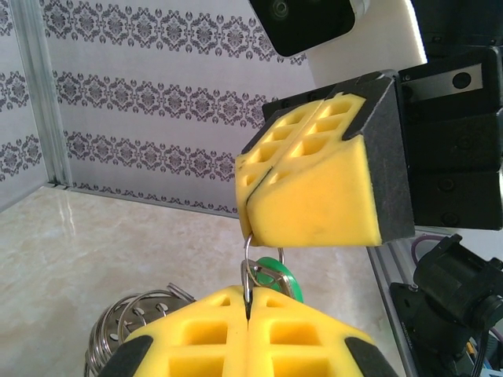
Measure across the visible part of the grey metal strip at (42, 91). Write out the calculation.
Actual size ≈ 5.0 cm
Edge pixels: (30, 94), (54, 90)
Size in pixels = √((54 - 30)² + (94 - 90)²) = 24 px
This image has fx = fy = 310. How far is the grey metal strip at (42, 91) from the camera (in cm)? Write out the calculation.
Depth = focal length × actual size / size in pixels = 310 × 5.0 / 24 = 64.6 cm
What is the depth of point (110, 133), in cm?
70.4
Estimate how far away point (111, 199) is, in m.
0.67
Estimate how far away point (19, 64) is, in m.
0.62
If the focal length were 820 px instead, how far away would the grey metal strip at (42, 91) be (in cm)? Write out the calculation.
Depth = focal length × actual size / size in pixels = 820 × 5.0 / 24 = 170.8 cm
